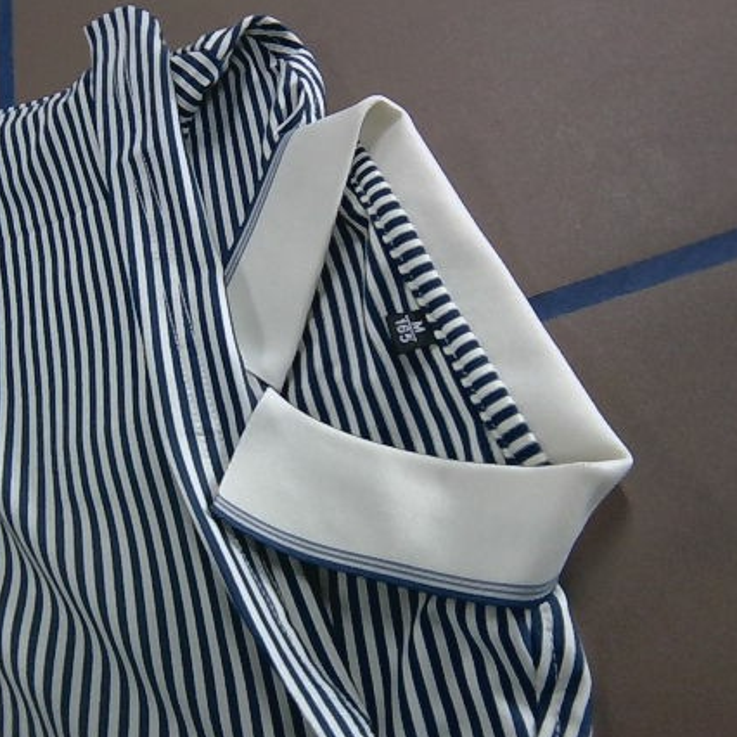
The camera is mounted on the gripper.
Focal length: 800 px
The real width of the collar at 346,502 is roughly 12.0 centimeters.
